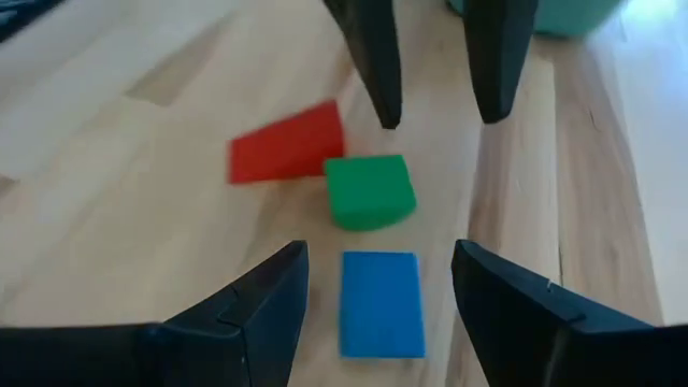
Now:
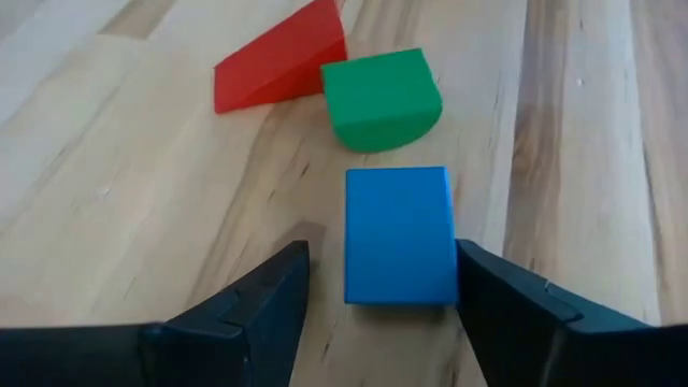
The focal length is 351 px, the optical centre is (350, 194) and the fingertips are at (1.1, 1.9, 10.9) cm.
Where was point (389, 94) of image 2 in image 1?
[377, 191]
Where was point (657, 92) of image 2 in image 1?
[571, 203]
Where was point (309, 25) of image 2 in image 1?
[317, 125]
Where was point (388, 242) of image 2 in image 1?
[374, 313]
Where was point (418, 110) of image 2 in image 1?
[398, 205]
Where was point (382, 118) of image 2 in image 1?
[370, 210]
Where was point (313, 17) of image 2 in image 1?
[321, 119]
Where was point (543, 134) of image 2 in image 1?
[490, 224]
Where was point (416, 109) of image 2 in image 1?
[397, 204]
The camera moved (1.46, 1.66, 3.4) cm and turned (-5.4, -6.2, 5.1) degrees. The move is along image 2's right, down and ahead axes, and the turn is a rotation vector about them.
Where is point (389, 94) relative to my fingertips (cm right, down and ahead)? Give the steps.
Same point in image 1: (377, 191)
Lens distortion: small
Without the rotation = (377, 191) rotated by (5.4, 6.2, -5.1) degrees = (414, 153)
Shift in y = 153 − 94 = 59 px
Pixels from centre = 153 − 194 = -41 px
Depth = (focal length × move down − pixels from centre × move ahead) ÷ shift = (351 × 1.66 − (-41) × 3.4) ÷ 59 = (582.66 − (-139.4)) ÷ 59 = 722.06 ÷ 59 = 12.2 cm
Right of the camera = (x − centre x) × depth ÷ focal length = (389 − 350) × 12.2 ÷ 351 = 1.4 cm
Down from the camera = (y − centre y) × depth ÷ focal length = (94 − 194) × 12.2 ÷ 351 = -3.5 cm
From the fingertips = (right, down, depth) − fingertips = (1.4, -3.5, 12.2) − (1.1, 1.9, 10.9) = (0.3, -5.4, 1.3) cm
Would the fingertips close on that exact spot? no
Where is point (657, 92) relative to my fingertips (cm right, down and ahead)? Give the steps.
Same point in image 1: (571, 203)
Lens distortion: small
Without the rotation = (571, 203) rotated by (5.4, 6.2, -5.1) degrees = (628, 146)
Shift in y = 146 − 92 = 54 px
Pixels from centre = 146 − 194 = -48 px
Depth = (focal length × move down − pixels from centre × move ahead) ÷ shift = (351 × 1.66 − (-48) × 3.4) ÷ 54 = (582.66 − (-163.2)) ÷ 54 = 745.86 ÷ 54 = 13.8 cm
Right of the camera ≈ 12.2 cm
Down from the camera ≈ -4.1 cm
From the fingertips = (right, down, depth) − fingertips = (12.2, -4.1, 13.8) − (1.1, 1.9, 10.9) = (11.1, -6.0, 2.9) cm
Would the fingertips close on that exact spot? no
